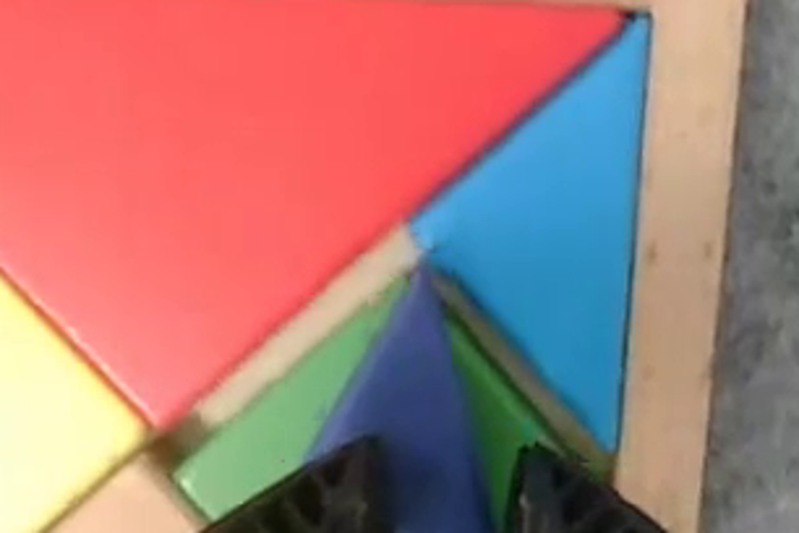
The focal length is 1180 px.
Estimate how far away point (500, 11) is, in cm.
12.8
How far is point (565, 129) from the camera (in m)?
0.130
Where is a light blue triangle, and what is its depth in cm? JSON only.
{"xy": [557, 257], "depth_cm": 13.3}
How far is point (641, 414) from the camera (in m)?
0.136
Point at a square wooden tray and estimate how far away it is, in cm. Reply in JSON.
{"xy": [688, 192], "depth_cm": 13.0}
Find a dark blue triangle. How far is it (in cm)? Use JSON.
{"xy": [413, 387], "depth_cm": 13.3}
